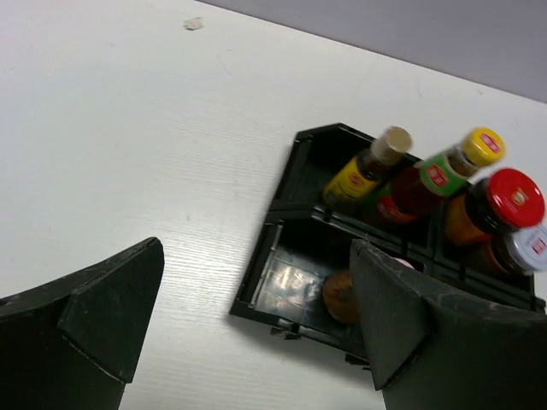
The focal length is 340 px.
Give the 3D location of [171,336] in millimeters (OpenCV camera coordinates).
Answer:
(-98, 131, 342)

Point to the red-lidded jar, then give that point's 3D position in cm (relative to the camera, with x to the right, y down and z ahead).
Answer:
(501, 205), at (23.0, -0.3, 32.5)

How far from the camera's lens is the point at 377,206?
39.0cm

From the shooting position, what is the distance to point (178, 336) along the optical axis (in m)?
0.34

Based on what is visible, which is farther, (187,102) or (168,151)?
(187,102)

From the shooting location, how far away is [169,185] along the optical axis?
401mm

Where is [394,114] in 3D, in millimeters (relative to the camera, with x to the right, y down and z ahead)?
(201, -149, 528)

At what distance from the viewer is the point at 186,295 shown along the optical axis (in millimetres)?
360

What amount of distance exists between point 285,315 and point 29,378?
0.32m

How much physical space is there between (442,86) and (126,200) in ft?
1.78

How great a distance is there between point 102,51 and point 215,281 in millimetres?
344

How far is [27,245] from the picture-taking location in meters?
0.34

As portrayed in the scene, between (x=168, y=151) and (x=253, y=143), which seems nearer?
(x=168, y=151)

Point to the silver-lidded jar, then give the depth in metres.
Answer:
[532, 248], 0.366 metres

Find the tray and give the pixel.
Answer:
(282,184)

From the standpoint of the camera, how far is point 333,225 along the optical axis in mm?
340

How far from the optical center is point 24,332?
6.7cm

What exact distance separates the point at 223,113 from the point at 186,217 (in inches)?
6.21

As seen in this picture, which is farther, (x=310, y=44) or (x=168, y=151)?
(x=310, y=44)

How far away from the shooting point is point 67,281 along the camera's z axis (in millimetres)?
94
